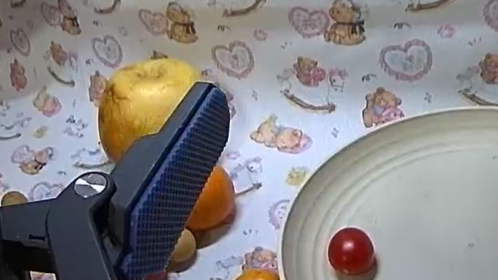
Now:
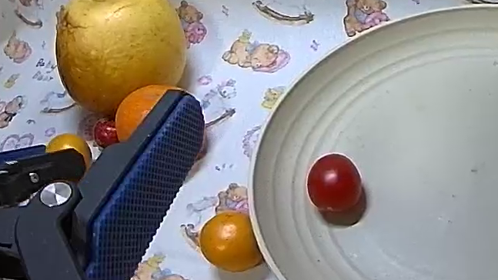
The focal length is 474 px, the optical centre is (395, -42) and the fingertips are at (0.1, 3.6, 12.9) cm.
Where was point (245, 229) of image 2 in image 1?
out of view
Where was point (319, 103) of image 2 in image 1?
[340, 183]
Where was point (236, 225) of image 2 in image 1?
[264, 279]
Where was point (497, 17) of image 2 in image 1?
out of view
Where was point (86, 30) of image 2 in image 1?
[131, 102]
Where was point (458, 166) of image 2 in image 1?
[457, 241]
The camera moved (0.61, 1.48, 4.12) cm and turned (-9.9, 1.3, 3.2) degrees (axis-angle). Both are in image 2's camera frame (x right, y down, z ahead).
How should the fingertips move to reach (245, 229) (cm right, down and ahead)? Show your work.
In image 1: out of view, so can't triangulate
Depth ~ 16.5 cm
Right of the camera ~ -6.2 cm
Down from the camera ~ 11.2 cm
Offset = (right, down, depth) - fingertips = (-6.2, 11.2, 16.5) - (0.1, 3.6, 12.9) = (-6.3, 7.6, 3.6) cm
Would the fingertips close on that exact spot? no
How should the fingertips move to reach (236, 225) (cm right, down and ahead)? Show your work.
In image 1: (264, 279)
Lens distortion: too large to triangulate
Depth ~ 16.6 cm
Right of the camera ~ -6.6 cm
Down from the camera ~ 11.1 cm
Offset = (right, down, depth) - fingertips = (-6.6, 11.1, 16.6) - (0.1, 3.6, 12.9) = (-6.7, 7.5, 3.7) cm
Would the fingertips close on that exact spot? no
